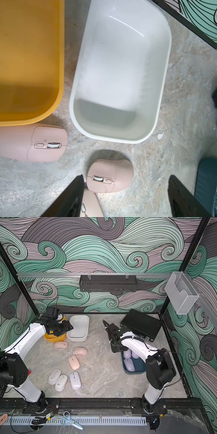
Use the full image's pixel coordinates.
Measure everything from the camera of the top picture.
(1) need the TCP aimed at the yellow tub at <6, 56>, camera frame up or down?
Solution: up
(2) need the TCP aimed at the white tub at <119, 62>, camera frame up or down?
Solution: up
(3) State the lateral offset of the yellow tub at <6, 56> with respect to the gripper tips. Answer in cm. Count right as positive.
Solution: -18.6
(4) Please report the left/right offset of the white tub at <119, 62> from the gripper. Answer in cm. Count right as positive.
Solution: -1.3
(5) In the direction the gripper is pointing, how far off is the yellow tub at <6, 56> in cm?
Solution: 14.4
